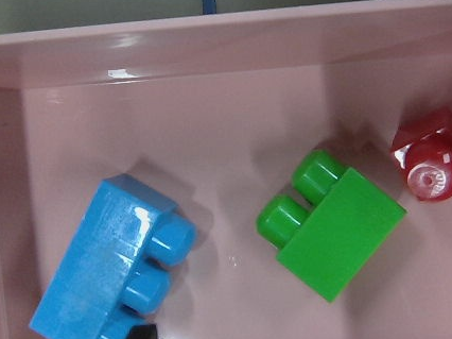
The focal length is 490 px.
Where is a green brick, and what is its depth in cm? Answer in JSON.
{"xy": [327, 242], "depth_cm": 25.5}
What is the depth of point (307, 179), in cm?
25.9
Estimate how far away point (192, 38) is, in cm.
19.9
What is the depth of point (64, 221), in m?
0.299
